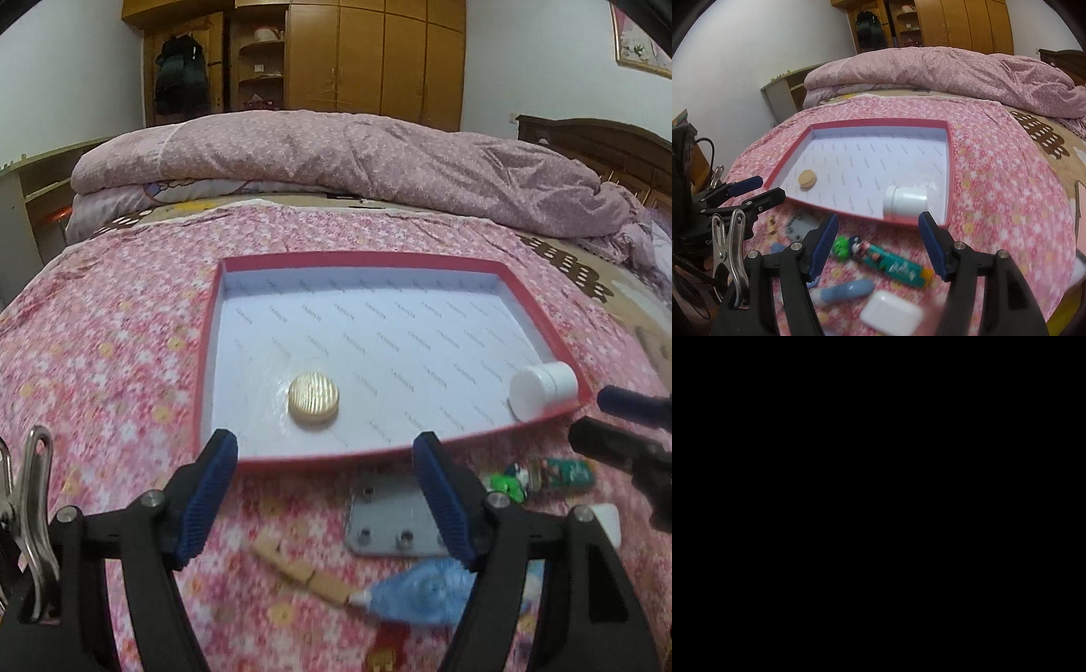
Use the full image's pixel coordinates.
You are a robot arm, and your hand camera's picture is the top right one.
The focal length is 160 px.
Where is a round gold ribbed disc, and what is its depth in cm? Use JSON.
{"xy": [807, 177], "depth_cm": 23.8}
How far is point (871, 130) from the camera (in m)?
0.288
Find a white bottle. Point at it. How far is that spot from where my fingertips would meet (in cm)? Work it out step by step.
Where the fingertips would meet: pixel (880, 217), depth ≈ 12.9 cm
White bottle: pixel (906, 200), depth ≈ 14.8 cm
Ahead = object depth - fingertip depth = 14.8 - 12.9 = 1.9 cm
Right of the fingertips ≈ 2.5 cm
Down from the fingertips ≈ -1.1 cm
Distance = sqrt(ahead^2 + right^2 + down^2) = sqrt(1.9^2 + 2.5^2 + (-1.1)^2) = 3.3 cm
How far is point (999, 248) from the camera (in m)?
0.113
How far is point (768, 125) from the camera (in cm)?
131.8
